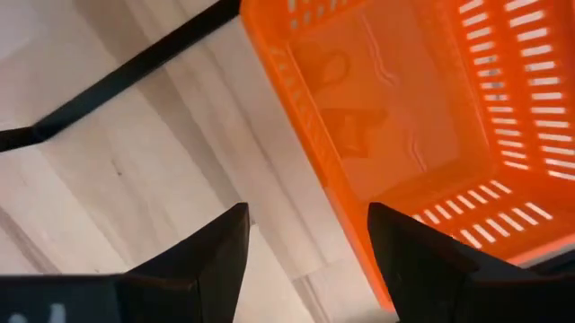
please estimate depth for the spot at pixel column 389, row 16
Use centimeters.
about 15.4 cm
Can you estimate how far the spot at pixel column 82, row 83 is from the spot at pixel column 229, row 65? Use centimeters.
about 8.5 cm
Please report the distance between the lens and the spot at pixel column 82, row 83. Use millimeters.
about 165 mm
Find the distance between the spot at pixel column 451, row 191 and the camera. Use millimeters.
about 181 mm
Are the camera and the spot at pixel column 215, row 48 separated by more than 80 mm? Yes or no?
yes
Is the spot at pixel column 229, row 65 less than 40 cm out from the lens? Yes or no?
yes
